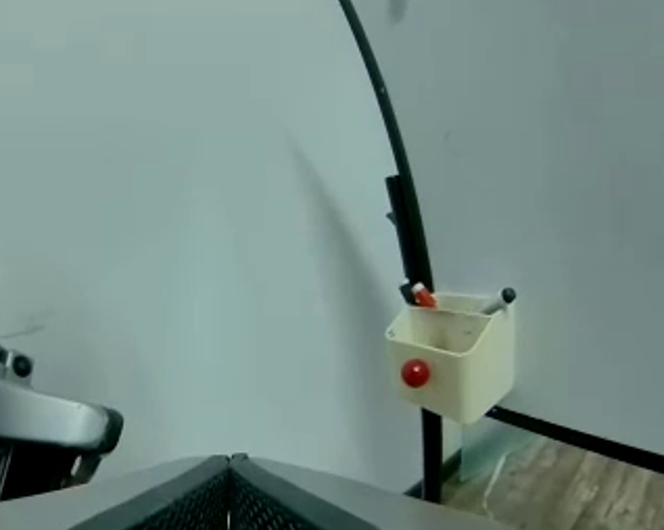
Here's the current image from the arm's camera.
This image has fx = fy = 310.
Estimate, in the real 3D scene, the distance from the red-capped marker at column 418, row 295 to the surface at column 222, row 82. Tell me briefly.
approx 72.7 cm
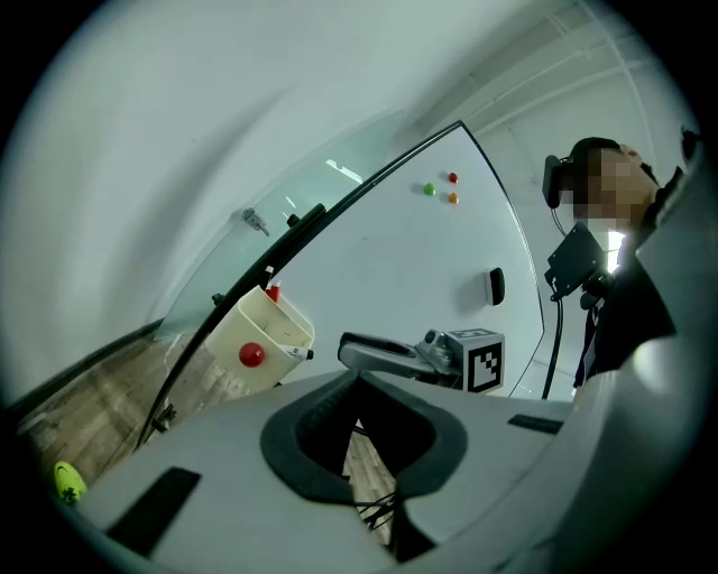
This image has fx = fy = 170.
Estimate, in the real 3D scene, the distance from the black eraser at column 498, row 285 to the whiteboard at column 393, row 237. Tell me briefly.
approx 35.4 cm
